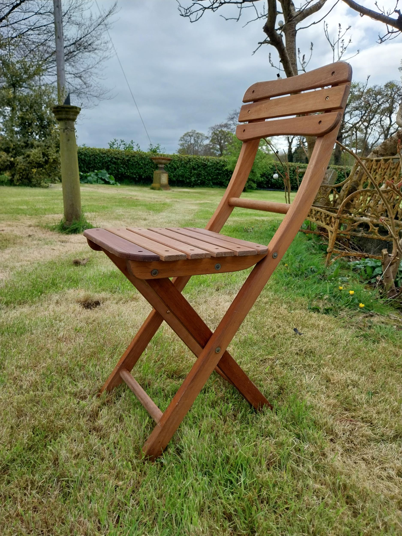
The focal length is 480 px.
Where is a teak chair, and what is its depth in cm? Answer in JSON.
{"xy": [221, 249], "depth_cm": 91.5}
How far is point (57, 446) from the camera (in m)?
0.975
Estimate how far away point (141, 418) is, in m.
1.071
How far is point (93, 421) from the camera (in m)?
1.073
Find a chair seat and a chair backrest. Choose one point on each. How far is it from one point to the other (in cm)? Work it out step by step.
Chair seat: pixel (175, 251), depth ≈ 88.0 cm
Chair backrest: pixel (290, 122), depth ≈ 107.8 cm
Gap across the image ≈ 38.7 cm
Depth gap = 107.8 - 88.0 = 19.8 cm
Distance = √(gap across the image² + depth gap²) = √(38.7² + 19.8²) = 43.5 cm
